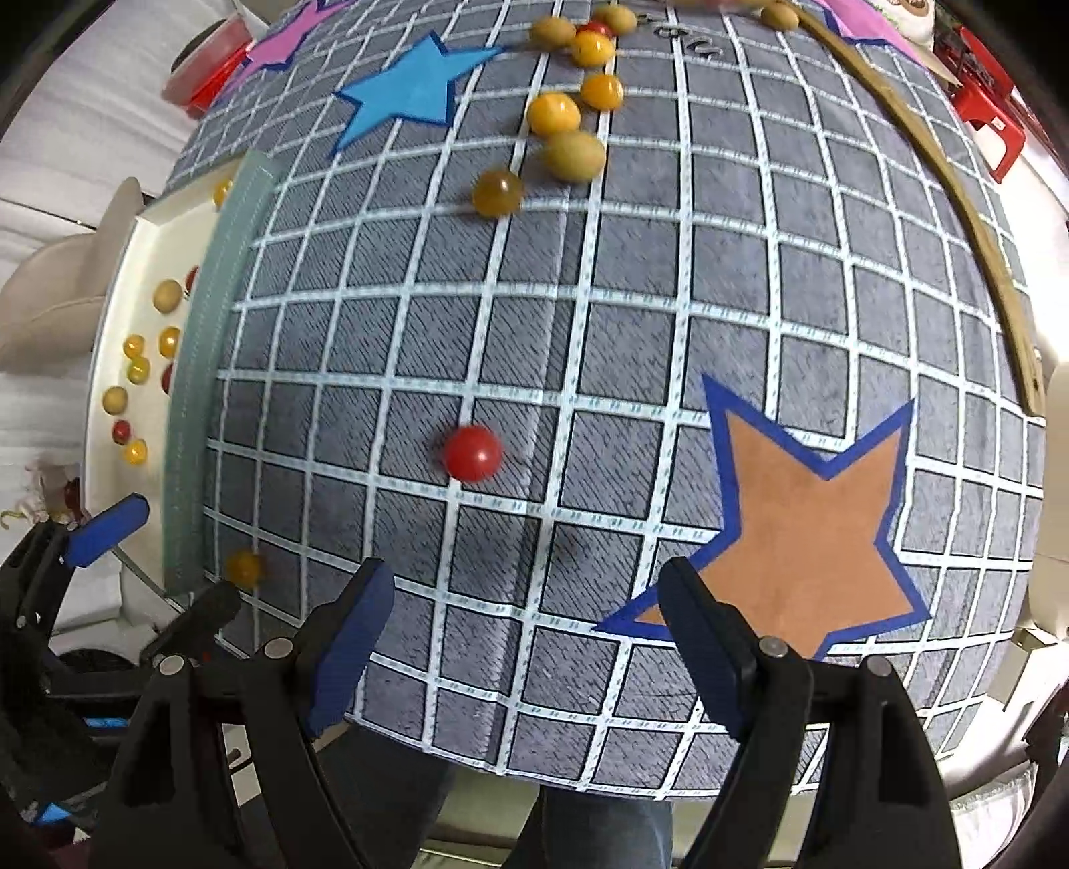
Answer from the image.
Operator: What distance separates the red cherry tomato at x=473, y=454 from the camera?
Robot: It's 145mm away.
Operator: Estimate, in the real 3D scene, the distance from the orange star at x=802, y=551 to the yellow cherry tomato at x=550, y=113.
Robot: Just about 213mm.
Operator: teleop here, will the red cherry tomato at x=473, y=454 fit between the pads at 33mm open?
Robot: Yes
